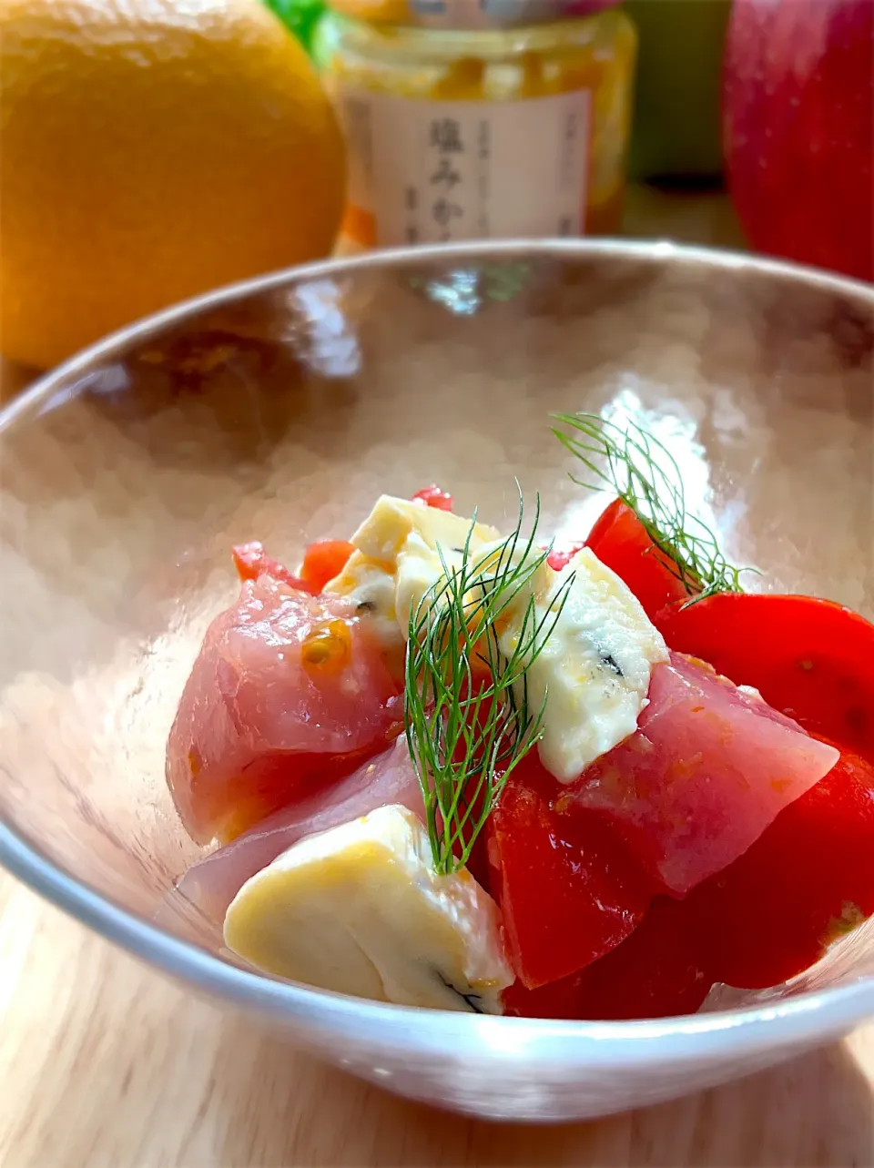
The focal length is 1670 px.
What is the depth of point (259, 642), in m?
0.207
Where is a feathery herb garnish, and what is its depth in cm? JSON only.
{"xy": [474, 685], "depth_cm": 20.5}
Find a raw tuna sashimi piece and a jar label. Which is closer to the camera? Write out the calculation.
Raw tuna sashimi piece: at (700, 775), depth ≈ 19.0 cm
Jar label: at (465, 167), depth ≈ 33.6 cm
Compare the depths: 19.0 < 33.6
Closer to the camera: raw tuna sashimi piece
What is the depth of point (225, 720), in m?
0.204
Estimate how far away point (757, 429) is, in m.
0.269
